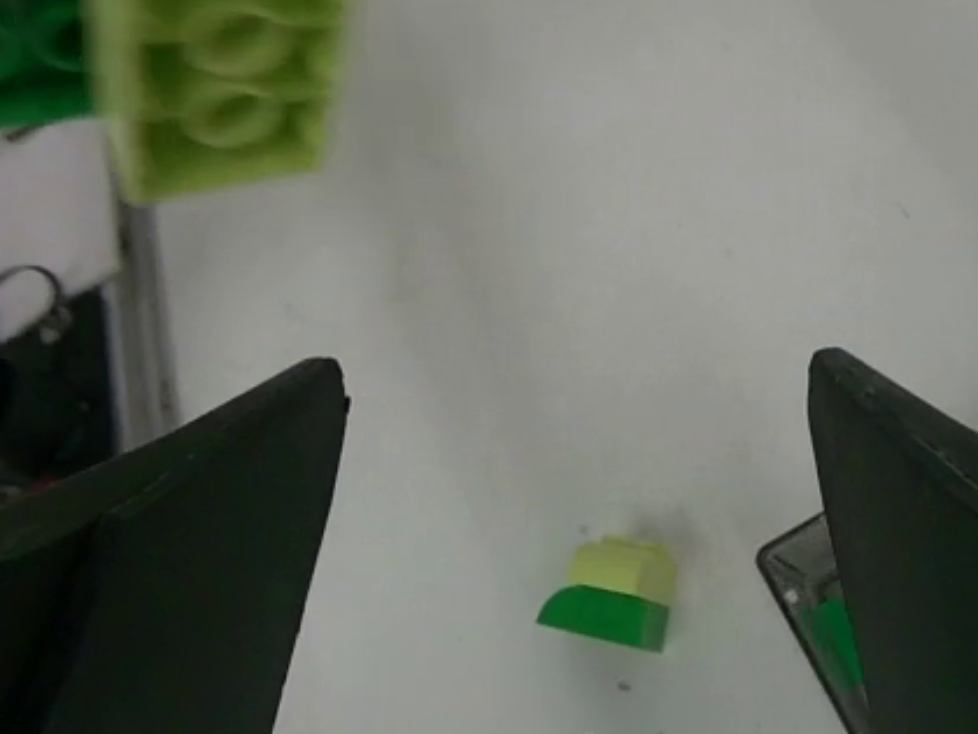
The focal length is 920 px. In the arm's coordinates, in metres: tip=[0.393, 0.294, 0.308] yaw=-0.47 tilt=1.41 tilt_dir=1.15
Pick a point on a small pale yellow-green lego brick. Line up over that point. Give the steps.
Small pale yellow-green lego brick: pixel (632, 567)
Spot straight below the gripper: (814, 609)
Gap right in the picture ≈ -0.072 m
Gap up in the picture ≈ 0.021 m
Picture right, in the arm's axes = (cos(yaw), sin(yaw)) = (cos(-0.47), sin(-0.47)) = (0.892, -0.453)
Picture up, in the arm's axes = (-sin(yaw), cos(yaw)) = (0.453, 0.892)
Move = gap right × picture right + gap up × picture up = -0.072 × (0.892, -0.453) + 0.021 × (0.453, 0.892) = (-0.055, 0.051) m
New position = tip + move = (0.393, 0.294) + (-0.055, 0.051) = (0.338, 0.345) m
Distance to move = √((-0.055)² + 0.051²) = 0.075 m
Lined up to begin with (within 0.02 m)? 0.075 ≥ 0.02, so no
